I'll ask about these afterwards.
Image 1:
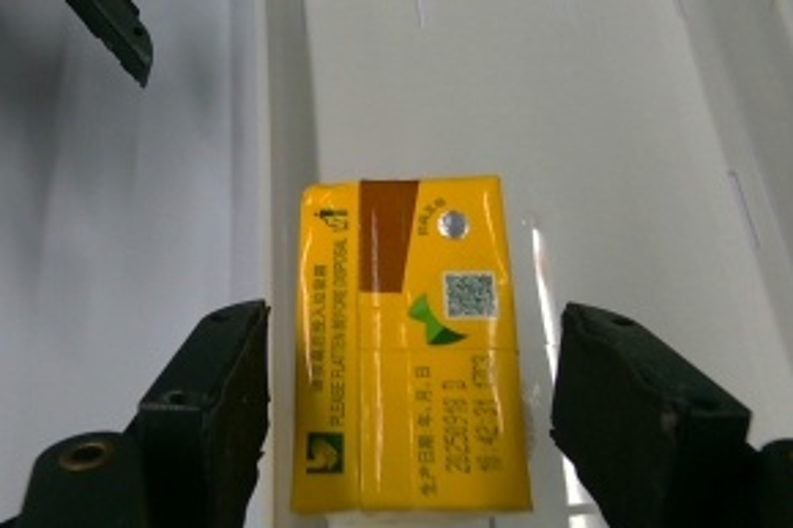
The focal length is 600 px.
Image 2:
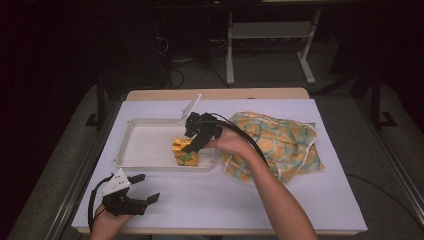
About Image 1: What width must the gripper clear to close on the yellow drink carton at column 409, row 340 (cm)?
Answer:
4.0 centimetres
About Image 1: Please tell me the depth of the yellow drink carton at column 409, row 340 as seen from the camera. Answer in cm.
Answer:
10.8 centimetres
